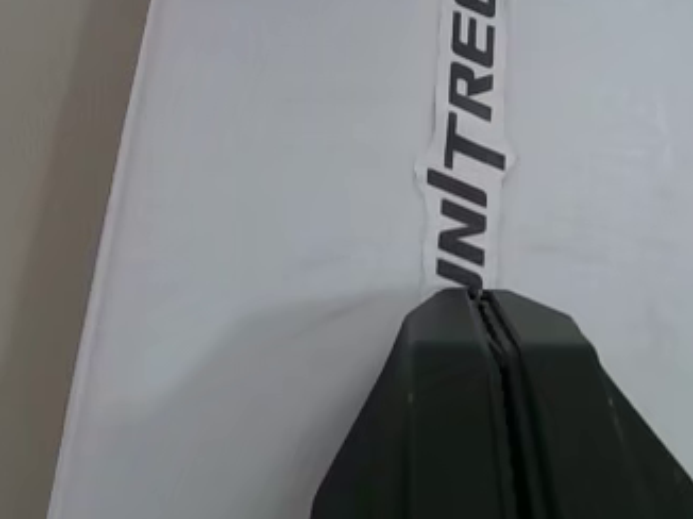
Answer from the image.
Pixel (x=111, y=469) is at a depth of 87 mm.
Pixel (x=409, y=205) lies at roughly 102 mm from the camera.
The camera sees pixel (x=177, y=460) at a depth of 88 mm.
